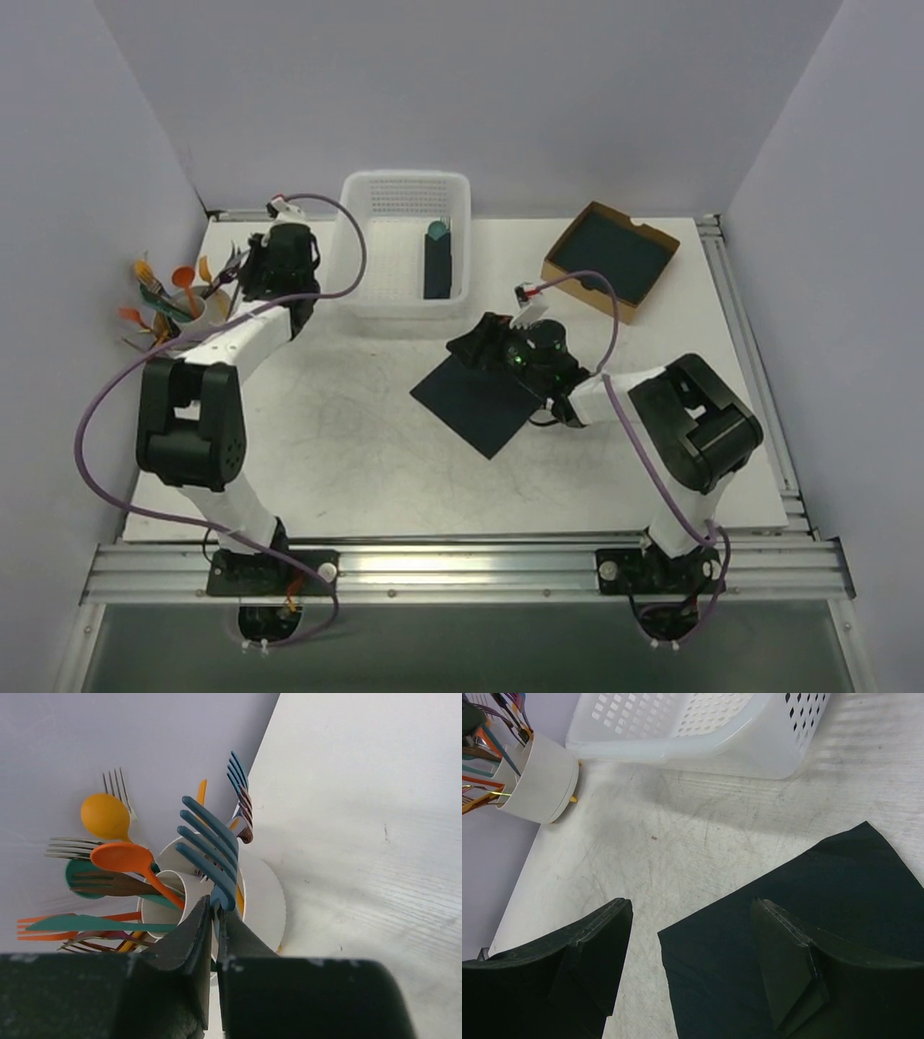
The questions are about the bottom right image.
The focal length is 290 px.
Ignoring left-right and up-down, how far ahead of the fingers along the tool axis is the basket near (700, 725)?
24.6 centimetres

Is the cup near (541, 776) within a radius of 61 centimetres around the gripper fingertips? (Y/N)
Y

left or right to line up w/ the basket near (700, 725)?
right

